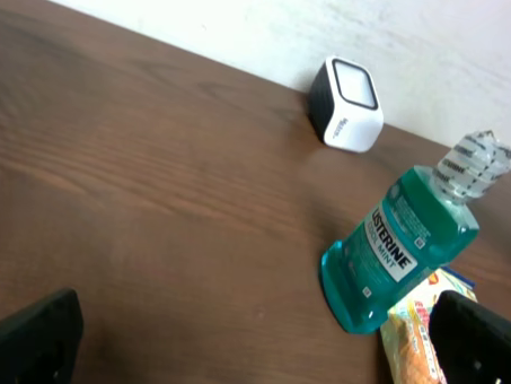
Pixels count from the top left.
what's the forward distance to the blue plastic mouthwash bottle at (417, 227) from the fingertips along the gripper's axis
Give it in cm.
13.4
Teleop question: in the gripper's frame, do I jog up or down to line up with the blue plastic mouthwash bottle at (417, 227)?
down
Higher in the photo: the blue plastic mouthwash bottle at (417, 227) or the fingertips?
the blue plastic mouthwash bottle at (417, 227)
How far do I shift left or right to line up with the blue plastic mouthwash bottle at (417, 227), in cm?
10.9 to the right
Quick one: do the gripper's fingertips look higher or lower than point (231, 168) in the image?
lower
